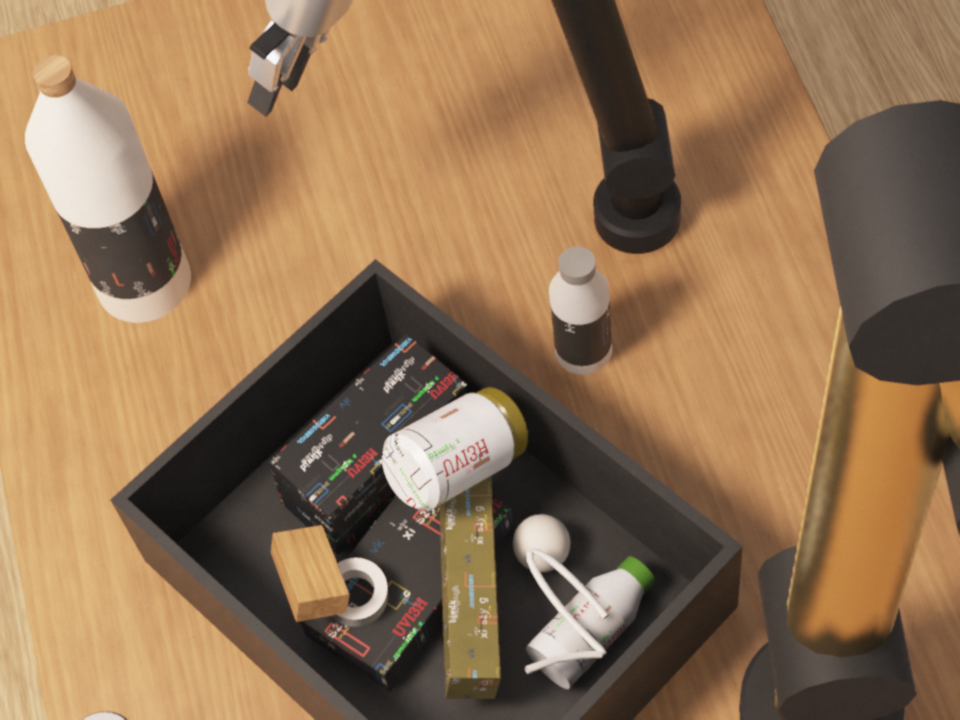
deeper of the surface at x=931, y=137 and the surface at x=340, y=563	the surface at x=340, y=563
deeper of the surface at x=869, y=261 and the surface at x=163, y=584	the surface at x=163, y=584
range the surface at x=869, y=261 to the jar @ x=454, y=448	63 centimeters
est. distance the surface at x=552, y=663 to the box @ x=470, y=594	8 centimeters
sensor-to-box @ x=470, y=594 distance	153 centimeters
direct distance the surface at x=492, y=557–the surface at x=163, y=584	30 centimeters
the jar @ x=454, y=448 distance from lens	151 centimeters
